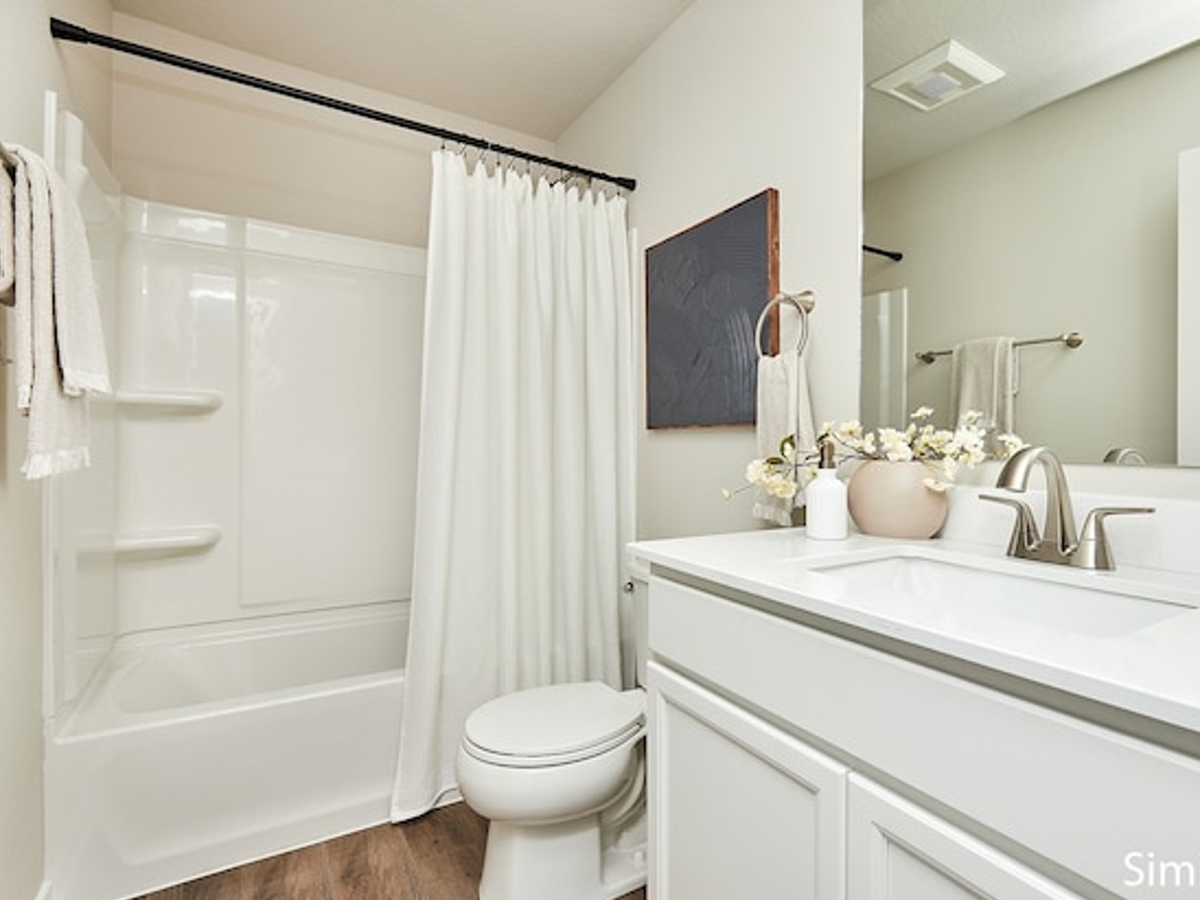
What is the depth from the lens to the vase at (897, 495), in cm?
122.3
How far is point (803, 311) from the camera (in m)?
1.524
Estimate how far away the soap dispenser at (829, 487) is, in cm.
123.9
